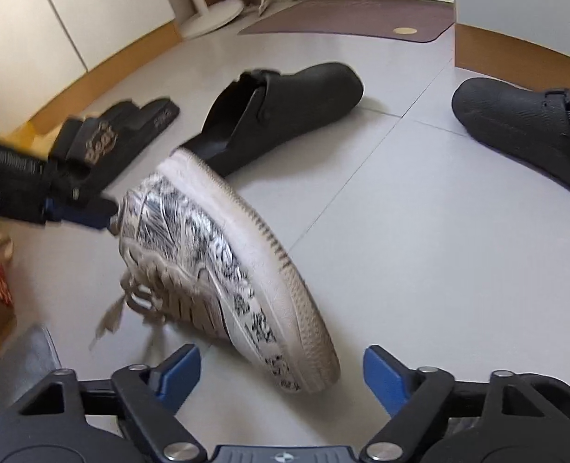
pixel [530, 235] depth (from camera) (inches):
11.5
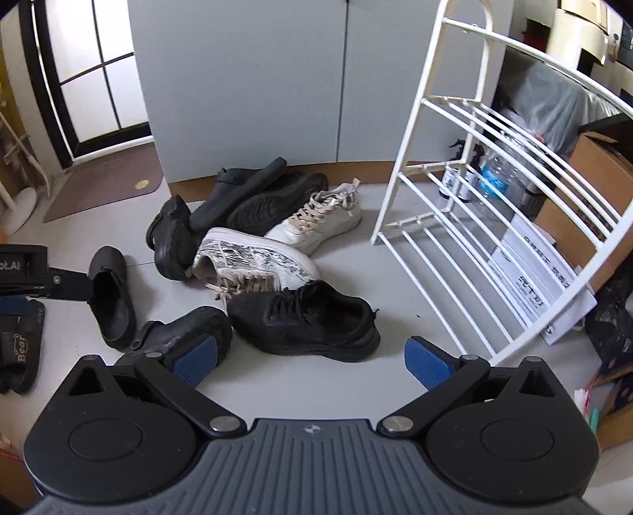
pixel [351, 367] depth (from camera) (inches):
20.8
